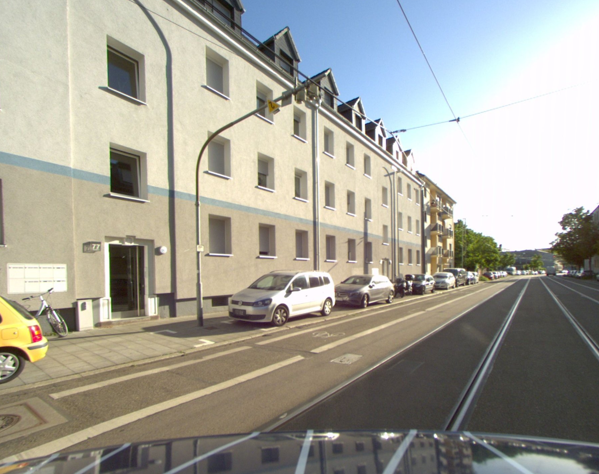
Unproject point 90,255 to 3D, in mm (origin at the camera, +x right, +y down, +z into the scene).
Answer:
(-5601, 536, 8453)

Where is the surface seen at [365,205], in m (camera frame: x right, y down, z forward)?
(4.96, -2.23, 22.72)

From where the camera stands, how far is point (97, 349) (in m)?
6.76

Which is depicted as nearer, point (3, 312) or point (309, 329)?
point (3, 312)

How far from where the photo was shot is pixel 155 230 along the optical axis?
9.94 metres

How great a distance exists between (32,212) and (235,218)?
6.14 metres

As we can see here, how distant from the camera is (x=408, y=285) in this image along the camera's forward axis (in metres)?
18.7

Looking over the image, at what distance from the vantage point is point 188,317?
411 inches

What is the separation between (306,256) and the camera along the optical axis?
1682 centimetres

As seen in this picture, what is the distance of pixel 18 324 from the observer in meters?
4.75

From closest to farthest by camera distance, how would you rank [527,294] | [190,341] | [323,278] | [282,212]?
1. [190,341]
2. [323,278]
3. [282,212]
4. [527,294]

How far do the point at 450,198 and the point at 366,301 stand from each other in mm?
35377

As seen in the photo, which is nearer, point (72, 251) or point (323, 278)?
point (72, 251)

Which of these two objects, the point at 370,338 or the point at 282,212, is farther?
the point at 282,212

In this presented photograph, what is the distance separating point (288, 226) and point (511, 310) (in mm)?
10519

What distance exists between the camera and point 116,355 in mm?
6280

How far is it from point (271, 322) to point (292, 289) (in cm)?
147

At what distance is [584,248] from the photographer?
48925 millimetres

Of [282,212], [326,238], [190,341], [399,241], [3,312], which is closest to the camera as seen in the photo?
[3,312]

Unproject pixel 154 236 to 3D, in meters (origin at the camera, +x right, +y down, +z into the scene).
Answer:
(-4.51, 0.01, 9.84)

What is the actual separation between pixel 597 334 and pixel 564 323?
4.49 ft

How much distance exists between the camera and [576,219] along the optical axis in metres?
62.9

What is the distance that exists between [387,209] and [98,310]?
70.1ft
